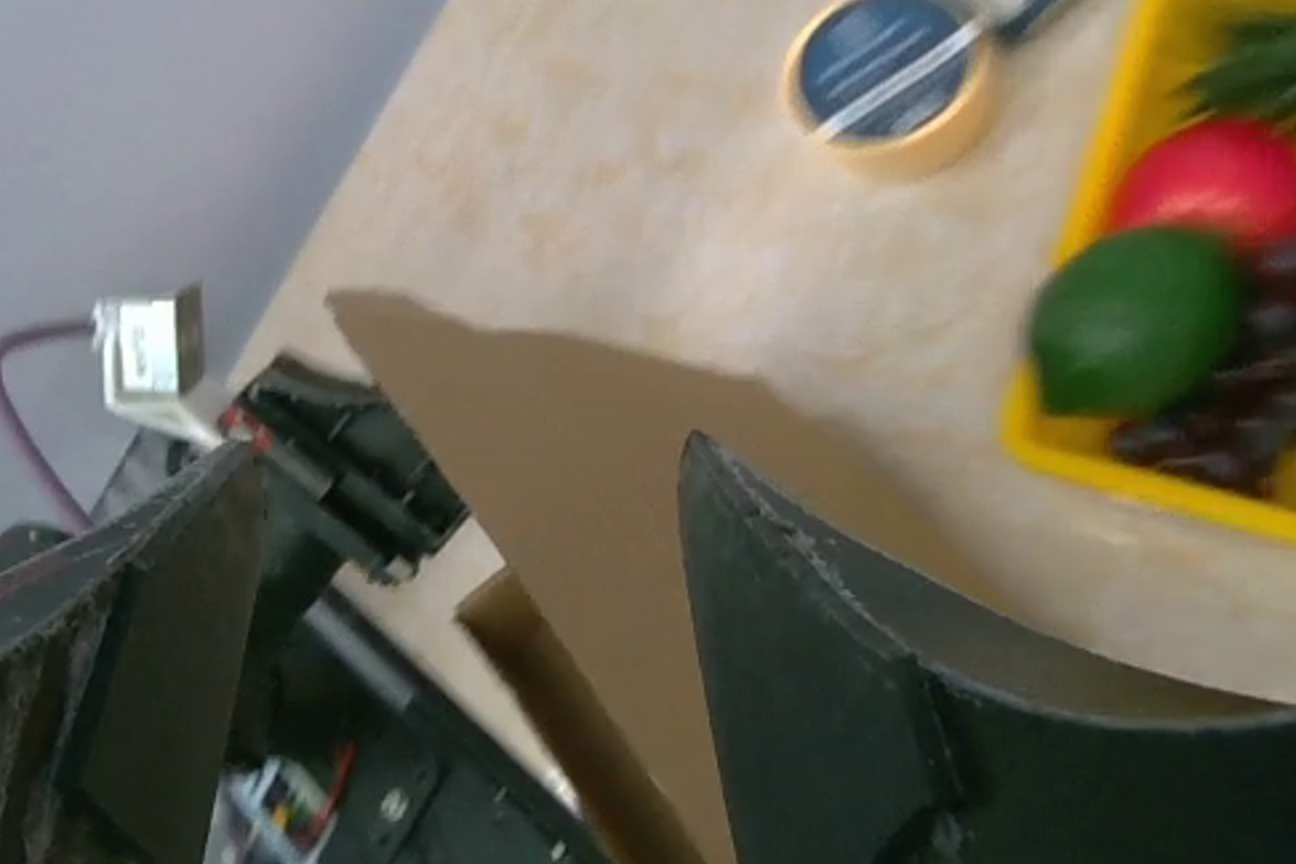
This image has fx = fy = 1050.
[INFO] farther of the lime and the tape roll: tape roll
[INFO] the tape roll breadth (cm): 11
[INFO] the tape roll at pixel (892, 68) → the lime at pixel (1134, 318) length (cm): 21
